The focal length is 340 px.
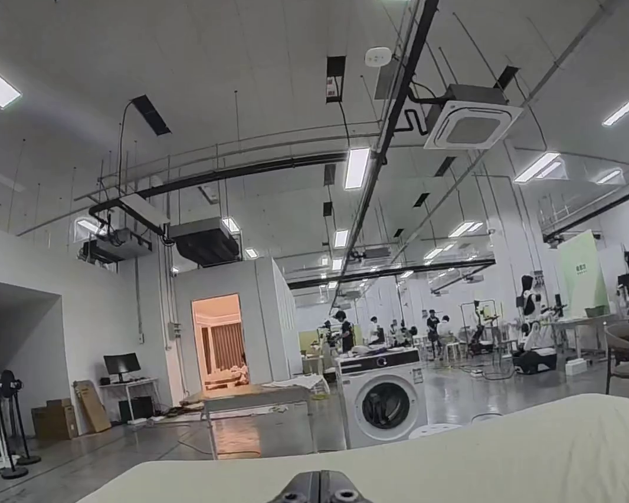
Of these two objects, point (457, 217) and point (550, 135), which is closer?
point (550, 135)

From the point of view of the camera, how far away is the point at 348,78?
5577mm

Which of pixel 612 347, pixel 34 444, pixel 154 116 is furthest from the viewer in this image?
pixel 154 116

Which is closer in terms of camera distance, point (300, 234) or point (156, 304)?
point (156, 304)

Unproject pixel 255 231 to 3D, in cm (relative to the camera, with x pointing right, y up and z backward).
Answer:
(-170.7, 61.9, -977.3)

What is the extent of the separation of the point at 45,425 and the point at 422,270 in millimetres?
9192

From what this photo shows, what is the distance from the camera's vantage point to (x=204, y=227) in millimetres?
6173

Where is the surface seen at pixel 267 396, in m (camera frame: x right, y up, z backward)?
(-0.317, -0.950, -2.047)

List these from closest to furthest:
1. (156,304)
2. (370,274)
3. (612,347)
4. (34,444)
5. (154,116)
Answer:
(612,347)
(34,444)
(154,116)
(156,304)
(370,274)

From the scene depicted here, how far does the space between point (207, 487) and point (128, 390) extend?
6092mm

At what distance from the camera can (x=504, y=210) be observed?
7.23 meters

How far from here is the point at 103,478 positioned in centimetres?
215.4

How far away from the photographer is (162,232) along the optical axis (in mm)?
6339

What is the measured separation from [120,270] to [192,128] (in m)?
3.42

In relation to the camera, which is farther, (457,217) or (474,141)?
(457,217)

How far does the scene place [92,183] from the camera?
6.69 m

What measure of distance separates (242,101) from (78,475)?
6.08 m

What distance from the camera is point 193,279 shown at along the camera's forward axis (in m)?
7.42

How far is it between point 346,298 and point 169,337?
4.55 m

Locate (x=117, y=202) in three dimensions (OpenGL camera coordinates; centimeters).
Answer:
(-311.0, 92.7, -480.3)

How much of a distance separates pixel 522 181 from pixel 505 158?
2.54 metres

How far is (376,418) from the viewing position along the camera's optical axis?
7.311 ft

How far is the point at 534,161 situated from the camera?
5121 mm
